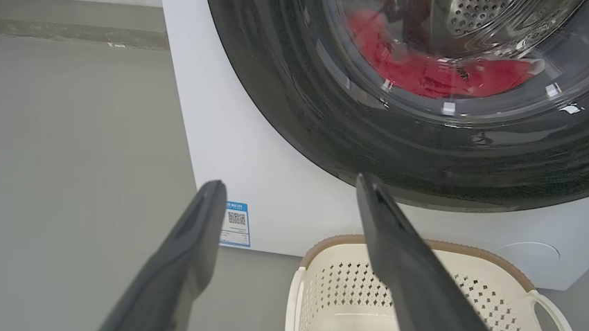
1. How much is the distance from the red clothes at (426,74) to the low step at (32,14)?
1.321 m
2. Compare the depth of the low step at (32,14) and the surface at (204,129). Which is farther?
the low step at (32,14)
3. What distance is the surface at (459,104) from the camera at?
0.352 m
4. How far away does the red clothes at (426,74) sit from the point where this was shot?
0.352 m
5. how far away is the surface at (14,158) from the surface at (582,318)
1.032 m
